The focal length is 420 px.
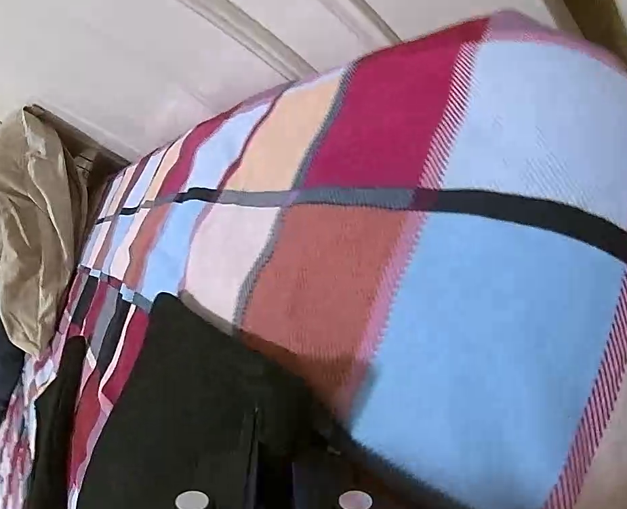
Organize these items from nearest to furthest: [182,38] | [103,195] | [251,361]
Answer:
[251,361] < [182,38] < [103,195]

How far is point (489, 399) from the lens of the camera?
8.0cm

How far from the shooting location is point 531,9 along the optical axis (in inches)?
5.16

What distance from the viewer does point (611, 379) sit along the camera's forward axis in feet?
0.214

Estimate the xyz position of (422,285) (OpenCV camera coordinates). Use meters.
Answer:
(0.028, 0.007, 0.104)

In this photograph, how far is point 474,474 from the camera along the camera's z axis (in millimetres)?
75

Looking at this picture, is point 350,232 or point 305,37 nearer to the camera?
point 350,232

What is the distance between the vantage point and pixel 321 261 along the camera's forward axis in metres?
0.133

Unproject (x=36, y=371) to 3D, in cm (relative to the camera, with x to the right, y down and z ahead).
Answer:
(-41.6, 16.4, 51.1)

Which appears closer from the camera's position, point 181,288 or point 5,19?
point 181,288

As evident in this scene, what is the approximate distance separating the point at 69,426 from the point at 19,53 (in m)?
0.362

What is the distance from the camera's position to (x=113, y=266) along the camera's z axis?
1.063 ft

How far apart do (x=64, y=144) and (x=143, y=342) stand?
0.506 m

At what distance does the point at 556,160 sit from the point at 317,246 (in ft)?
0.260

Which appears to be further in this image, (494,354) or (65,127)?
(65,127)

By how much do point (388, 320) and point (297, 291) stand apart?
3.8 cm

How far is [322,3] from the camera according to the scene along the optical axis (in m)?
0.177

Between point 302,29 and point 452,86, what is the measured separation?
4.43 inches

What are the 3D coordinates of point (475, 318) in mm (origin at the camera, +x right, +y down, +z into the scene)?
(37, 14, 90)

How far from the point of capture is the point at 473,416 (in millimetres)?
81

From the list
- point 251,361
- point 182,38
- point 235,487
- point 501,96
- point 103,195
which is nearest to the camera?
point 235,487

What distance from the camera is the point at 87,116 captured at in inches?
17.38
